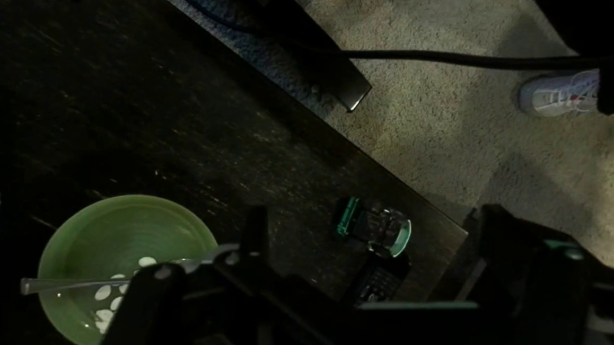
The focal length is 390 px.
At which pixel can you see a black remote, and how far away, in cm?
(379, 281), 51.8 cm

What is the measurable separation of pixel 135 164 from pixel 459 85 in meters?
0.829

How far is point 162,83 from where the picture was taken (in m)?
0.422

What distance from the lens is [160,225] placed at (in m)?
0.437

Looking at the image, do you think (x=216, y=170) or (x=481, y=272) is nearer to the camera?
(x=216, y=170)

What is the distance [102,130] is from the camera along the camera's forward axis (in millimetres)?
411

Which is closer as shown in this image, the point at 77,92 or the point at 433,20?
the point at 77,92

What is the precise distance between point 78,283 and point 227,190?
184mm

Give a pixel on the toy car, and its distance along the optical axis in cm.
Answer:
[379, 229], 47.9 cm

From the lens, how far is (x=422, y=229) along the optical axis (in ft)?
1.798

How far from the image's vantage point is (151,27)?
0.411 metres

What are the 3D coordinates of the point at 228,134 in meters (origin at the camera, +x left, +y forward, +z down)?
(0.092, 0.450, -0.044)

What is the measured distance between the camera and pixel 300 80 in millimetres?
868

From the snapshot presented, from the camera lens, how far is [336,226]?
0.507m

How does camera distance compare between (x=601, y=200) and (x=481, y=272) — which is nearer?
(x=481, y=272)

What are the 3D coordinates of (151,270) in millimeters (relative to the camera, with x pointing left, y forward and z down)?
(43, 107, 27)

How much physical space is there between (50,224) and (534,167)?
1.129 meters

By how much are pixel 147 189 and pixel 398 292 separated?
363mm

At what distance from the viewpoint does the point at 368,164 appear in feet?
1.671
